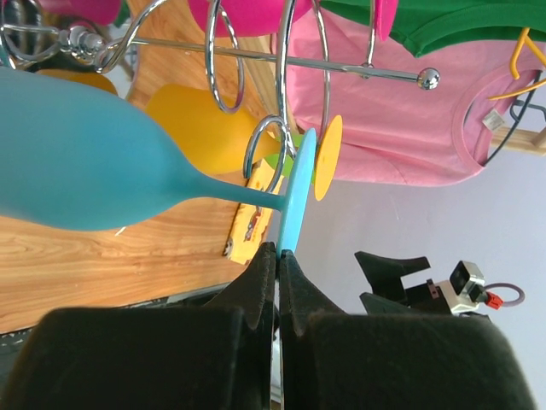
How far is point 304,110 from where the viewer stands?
751mm

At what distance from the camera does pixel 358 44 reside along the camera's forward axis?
698 millimetres

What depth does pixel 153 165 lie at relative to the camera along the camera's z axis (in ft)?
0.413

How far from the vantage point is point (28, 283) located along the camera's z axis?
31.6 cm

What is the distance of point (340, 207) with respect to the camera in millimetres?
935

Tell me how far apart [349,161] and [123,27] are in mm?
528

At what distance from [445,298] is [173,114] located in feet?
1.448

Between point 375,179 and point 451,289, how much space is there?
1.026ft

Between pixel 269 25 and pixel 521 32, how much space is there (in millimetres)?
312

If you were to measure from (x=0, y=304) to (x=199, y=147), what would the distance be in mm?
229

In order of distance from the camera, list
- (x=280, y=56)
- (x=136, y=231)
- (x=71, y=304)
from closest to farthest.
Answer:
1. (x=280, y=56)
2. (x=71, y=304)
3. (x=136, y=231)

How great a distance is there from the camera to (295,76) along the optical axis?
0.747m

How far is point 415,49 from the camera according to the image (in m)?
0.433

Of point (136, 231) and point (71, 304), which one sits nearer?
point (71, 304)

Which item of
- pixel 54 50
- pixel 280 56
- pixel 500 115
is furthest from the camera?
pixel 500 115

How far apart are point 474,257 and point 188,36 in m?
0.811

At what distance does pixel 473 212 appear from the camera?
2.760 ft

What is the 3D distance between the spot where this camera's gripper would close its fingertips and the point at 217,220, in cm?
51.2

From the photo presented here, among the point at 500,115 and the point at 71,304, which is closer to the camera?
the point at 71,304

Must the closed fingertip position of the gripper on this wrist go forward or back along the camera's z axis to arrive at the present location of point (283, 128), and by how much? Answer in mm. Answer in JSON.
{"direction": "forward", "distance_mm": 32}

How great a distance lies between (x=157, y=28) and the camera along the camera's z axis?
38.6 cm

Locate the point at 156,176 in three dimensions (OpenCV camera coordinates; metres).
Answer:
(-0.046, -0.012, 0.127)

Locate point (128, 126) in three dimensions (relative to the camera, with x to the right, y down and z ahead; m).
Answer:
(-0.056, -0.030, 0.123)

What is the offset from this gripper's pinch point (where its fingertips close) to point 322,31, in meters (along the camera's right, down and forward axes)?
(0.039, -0.169, 0.132)

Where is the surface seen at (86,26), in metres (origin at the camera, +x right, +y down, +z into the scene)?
(-0.169, -0.159, 0.290)

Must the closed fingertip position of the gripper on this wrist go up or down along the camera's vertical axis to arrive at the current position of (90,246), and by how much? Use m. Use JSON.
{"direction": "down", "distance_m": 0.025}

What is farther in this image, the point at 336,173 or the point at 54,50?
the point at 336,173
